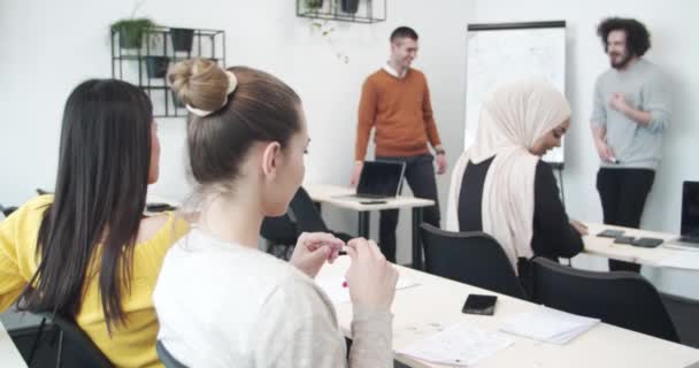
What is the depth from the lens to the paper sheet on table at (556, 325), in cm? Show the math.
Edge pixels: (500, 329), (599, 320)
Real size across the line of sight ≈ 24.8 cm
Apparent size = sqrt((599 - 500)^2 + (329 - 320)^2) = 99 px
Focal length ≈ 660 px
Depth = focal length * real size / apparent size = 660 * 24.8 / 99 = 165.3 cm
